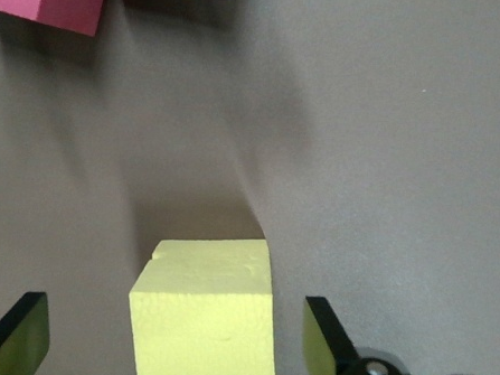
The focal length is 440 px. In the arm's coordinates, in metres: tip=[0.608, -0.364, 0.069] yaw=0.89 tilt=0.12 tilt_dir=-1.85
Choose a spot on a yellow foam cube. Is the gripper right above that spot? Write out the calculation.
Yellow foam cube: at (201, 296)
Where the gripper would land: (180, 308)
Error right in the picture ≈ 0.008 m
Error up in the picture ≈ 0.006 m
Picture right, in the arm's axes = (cos(yaw), sin(yaw)) = (cos(0.89), sin(0.89)) = (0.629, 0.777)
Picture up, in the arm's axes = (-sin(yaw), cos(yaw)) = (-0.777, 0.629)
Move = error right · picture right + error up · picture up = 0.008 · (0.629, 0.777) + 0.006 · (-0.777, 0.629) = (0.000, 0.010) m
Target = tip + move = (0.608, -0.364) + (0.000, 0.010) = (0.608, -0.354) m
Length of the move = √(0.000² + 0.010²) = 0.010 m
Lined up (within 0.02 m)? 0.010 < 0.02, so yes
